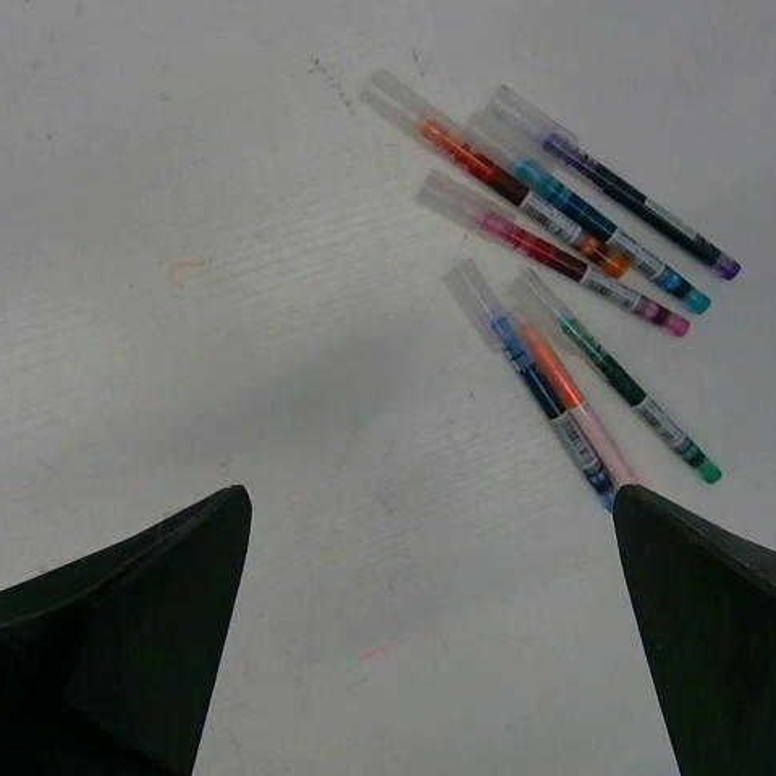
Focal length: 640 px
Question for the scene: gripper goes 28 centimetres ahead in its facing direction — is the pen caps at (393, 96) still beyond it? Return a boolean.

False

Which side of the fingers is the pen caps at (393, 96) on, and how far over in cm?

1.8 centimetres left

